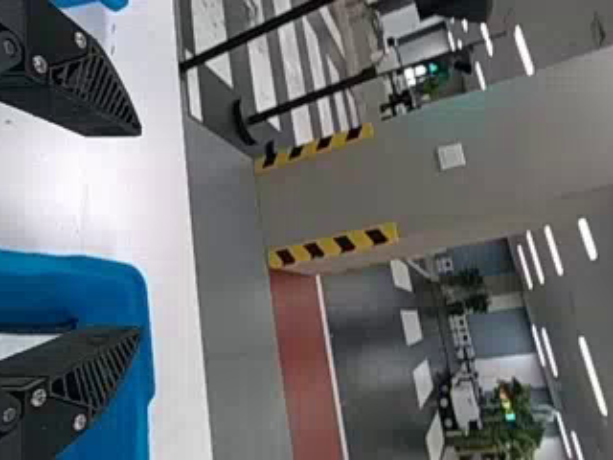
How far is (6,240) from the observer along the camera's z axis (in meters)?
0.344

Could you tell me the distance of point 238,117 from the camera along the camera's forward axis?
265.8 cm

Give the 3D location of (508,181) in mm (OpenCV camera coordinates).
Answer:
(1005, -244, 2123)

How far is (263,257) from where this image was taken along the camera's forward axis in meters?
2.518

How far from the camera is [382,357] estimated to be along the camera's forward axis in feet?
16.171

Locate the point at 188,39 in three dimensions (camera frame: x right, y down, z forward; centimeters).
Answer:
(-66.9, -108.0, 230.6)

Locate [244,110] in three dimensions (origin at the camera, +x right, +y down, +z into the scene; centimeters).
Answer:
(-41.7, -79.6, 274.0)

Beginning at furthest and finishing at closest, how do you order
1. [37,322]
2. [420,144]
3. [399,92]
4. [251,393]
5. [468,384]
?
[399,92] → [468,384] → [420,144] → [251,393] → [37,322]

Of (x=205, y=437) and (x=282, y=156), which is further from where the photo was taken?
(x=282, y=156)

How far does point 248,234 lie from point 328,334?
1.429 meters

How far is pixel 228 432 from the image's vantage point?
5.950 feet

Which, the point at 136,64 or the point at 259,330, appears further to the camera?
the point at 259,330

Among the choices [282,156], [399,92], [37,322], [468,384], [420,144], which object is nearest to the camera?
[37,322]

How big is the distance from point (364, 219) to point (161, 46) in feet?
6.015

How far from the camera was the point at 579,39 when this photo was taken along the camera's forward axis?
4.300m

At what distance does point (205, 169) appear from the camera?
214.9 centimetres

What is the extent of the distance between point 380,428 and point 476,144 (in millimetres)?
3113

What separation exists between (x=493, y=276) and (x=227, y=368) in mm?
11994

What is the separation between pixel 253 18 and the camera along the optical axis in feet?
11.236

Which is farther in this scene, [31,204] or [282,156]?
[282,156]

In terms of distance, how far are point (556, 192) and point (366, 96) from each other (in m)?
6.335

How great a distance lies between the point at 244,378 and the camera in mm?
2018

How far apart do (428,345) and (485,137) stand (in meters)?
7.194
